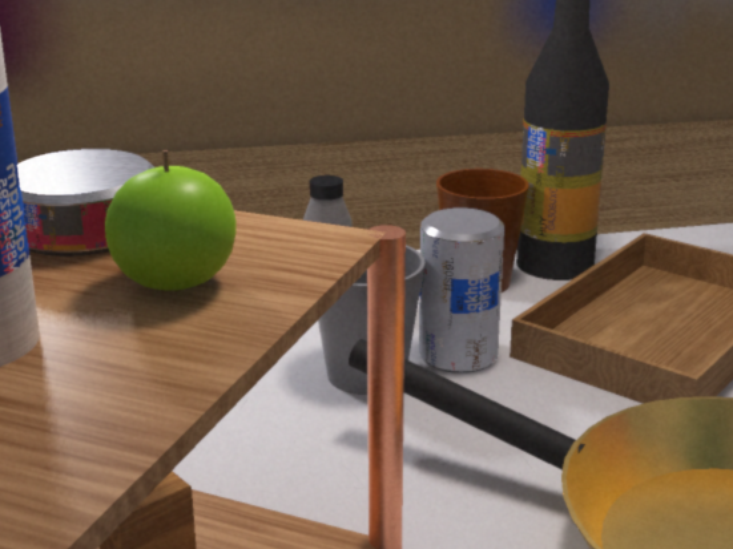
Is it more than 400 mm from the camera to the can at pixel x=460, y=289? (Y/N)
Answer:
Y
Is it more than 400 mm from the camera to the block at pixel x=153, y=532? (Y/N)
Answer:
Y
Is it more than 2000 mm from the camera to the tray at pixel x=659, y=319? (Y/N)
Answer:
N
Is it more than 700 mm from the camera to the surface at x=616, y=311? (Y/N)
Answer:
Y
